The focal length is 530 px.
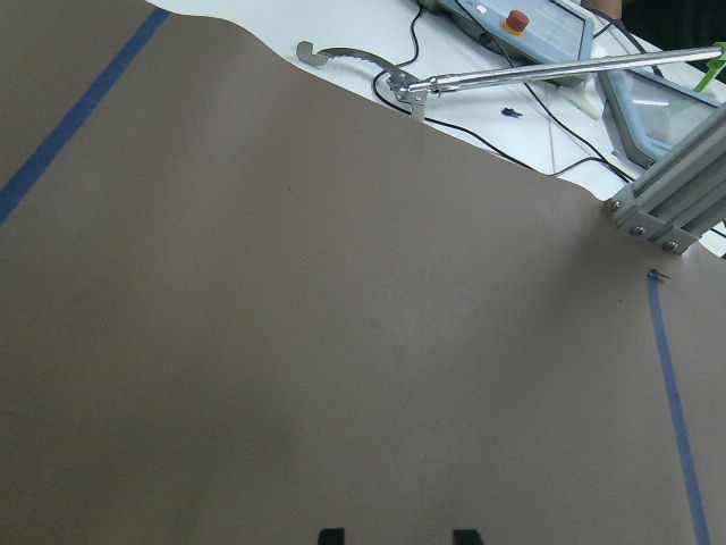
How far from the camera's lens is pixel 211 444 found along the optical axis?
0.224m

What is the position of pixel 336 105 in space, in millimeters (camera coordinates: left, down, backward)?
(19, -121, -375)

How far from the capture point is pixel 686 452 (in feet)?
1.059

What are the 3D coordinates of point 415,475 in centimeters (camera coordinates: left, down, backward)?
(-2.5, 9.4, -25.0)

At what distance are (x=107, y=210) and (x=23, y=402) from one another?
3.96 inches

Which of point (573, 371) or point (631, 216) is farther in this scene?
point (631, 216)

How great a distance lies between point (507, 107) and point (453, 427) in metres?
0.516

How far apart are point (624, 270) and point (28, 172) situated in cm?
38.9

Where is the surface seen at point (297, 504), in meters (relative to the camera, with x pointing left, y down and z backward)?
(0.028, 0.097, -0.224)

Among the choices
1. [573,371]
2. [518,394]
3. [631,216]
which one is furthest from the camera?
[631,216]

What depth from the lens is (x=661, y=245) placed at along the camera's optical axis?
1.394 ft

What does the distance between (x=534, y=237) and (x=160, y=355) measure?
0.867 feet

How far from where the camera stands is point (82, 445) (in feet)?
0.674

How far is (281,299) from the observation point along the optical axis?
0.274 m

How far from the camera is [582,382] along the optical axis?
1.056 ft

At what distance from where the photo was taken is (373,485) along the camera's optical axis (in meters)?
0.240

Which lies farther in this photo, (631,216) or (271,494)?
(631,216)

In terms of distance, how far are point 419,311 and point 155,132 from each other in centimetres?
18.3

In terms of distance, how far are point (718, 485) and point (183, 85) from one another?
1.345 ft

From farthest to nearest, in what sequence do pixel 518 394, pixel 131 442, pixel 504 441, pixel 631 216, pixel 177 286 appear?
pixel 631 216, pixel 518 394, pixel 504 441, pixel 177 286, pixel 131 442

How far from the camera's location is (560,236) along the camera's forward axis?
0.390 meters

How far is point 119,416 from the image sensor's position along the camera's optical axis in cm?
21.6
